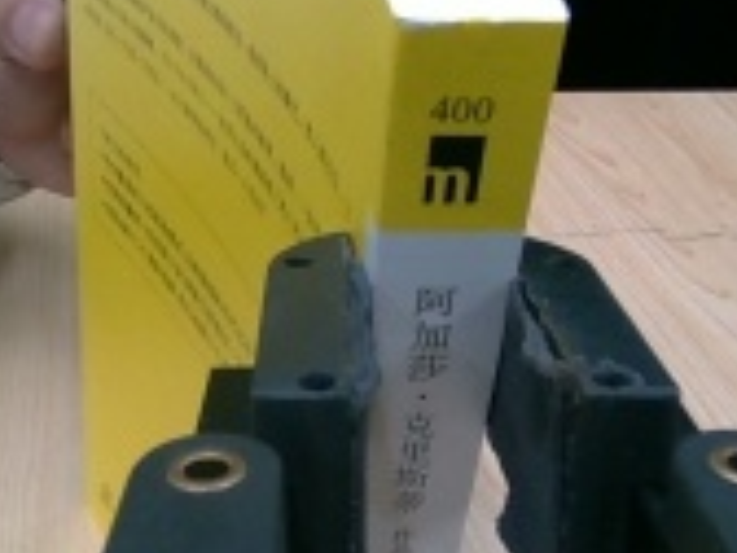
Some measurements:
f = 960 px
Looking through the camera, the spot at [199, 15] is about 14.9 centimetres away.
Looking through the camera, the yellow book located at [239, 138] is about 14.3 centimetres away.
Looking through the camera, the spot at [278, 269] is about 9.2 centimetres away.
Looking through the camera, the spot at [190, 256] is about 18.1 centimetres away.
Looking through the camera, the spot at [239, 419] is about 8.8 centimetres away.
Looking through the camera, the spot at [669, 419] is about 7.6 centimetres away.
